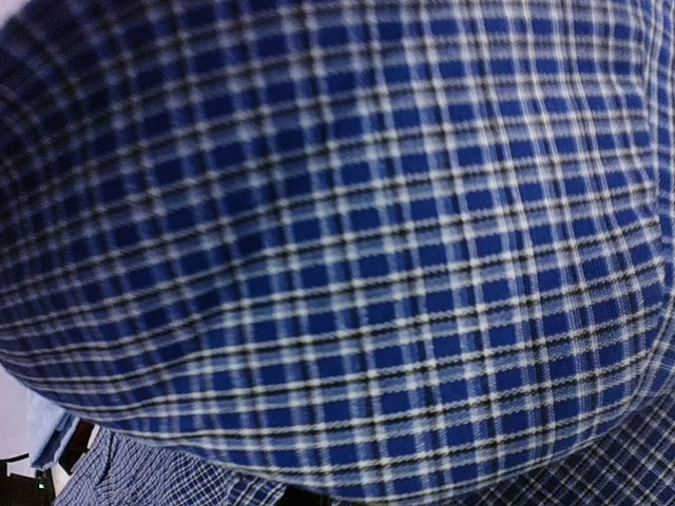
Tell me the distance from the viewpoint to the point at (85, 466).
It's roughly 25.3 cm from the lens.
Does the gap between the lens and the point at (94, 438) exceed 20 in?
No.
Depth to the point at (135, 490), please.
The camera is 19.6 cm from the point at (135, 490).
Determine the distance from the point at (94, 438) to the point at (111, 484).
It comes to 8.3 cm.
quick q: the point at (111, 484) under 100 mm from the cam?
No.
